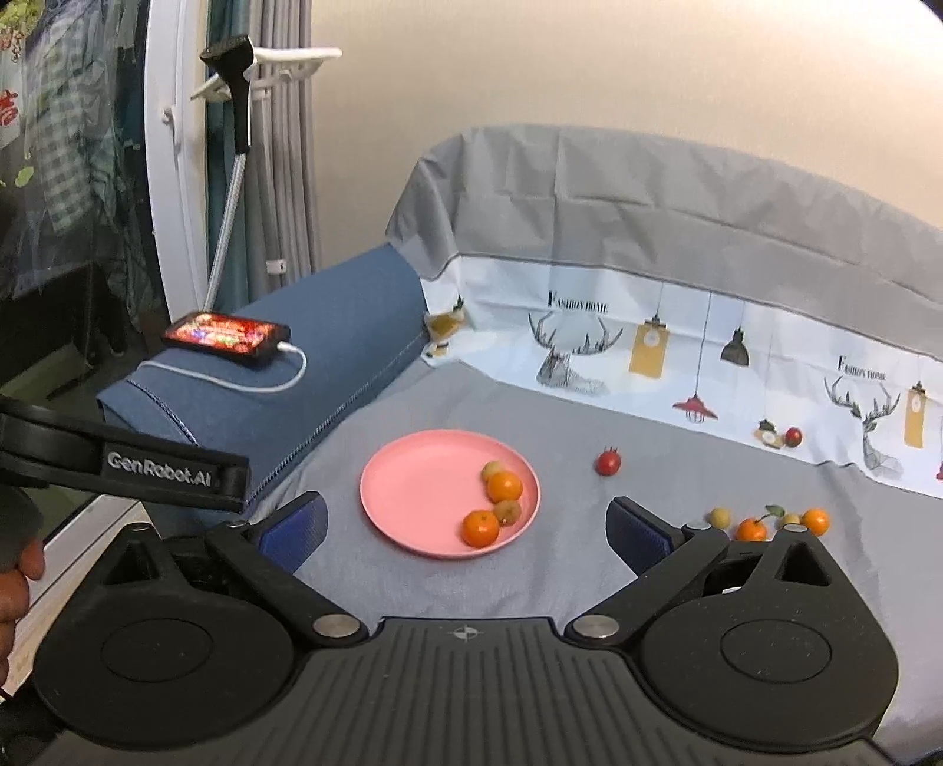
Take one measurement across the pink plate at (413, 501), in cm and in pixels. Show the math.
Real span ~ 19.9 cm
Edge pixels: (359, 494), (540, 494)
Span in the image = 540 - 359 = 181 px
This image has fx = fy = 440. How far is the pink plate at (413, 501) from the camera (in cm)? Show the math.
Distance = focal length * real span / span in the image = 440 * 19.9 / 181 = 48.4 cm
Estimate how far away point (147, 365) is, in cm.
40.1
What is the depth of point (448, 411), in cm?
63.7
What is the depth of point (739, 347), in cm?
70.1
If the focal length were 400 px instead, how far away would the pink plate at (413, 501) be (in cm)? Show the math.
Distance = focal length * real span / span in the image = 400 * 19.9 / 181 = 44.0 cm
